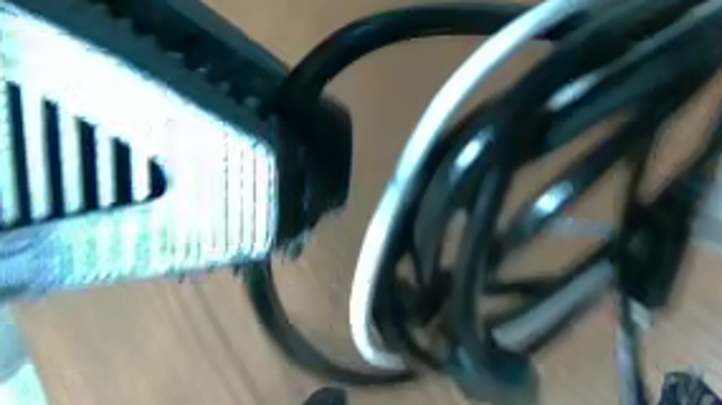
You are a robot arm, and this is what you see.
Figure out whether the point at (399, 69) or the point at (556, 368) is nearer the camera.
[A] the point at (399, 69)
[B] the point at (556, 368)
[B]
the depth at the point at (272, 140)?
[A] 5.8 centimetres
[B] 3.4 centimetres
[C] 17.1 centimetres
[D] 10.0 centimetres
[D]
What's the distance to the point at (95, 160) from the camera position?
[A] 10.5 centimetres
[B] 19.2 centimetres
[A]
Determine whether the point at (226, 94) is positioned at a distance of less than 4.5 centimetres from the camera.
[A] No
[B] Yes
[A]
Could you estimate how far the point at (122, 26) is from the camera?
[A] 5.5 centimetres
[B] 10.8 centimetres
[B]
I need to know if the point at (13, 117) is closer than 20 centimetres to the camera.
[A] Yes
[B] No
[A]
Please compute the straight-line distance between the point at (399, 69) and the point at (272, 140).
[A] 8.9 centimetres
[B] 54.7 centimetres
[C] 29.8 centimetres
[D] 16.3 centimetres
[C]
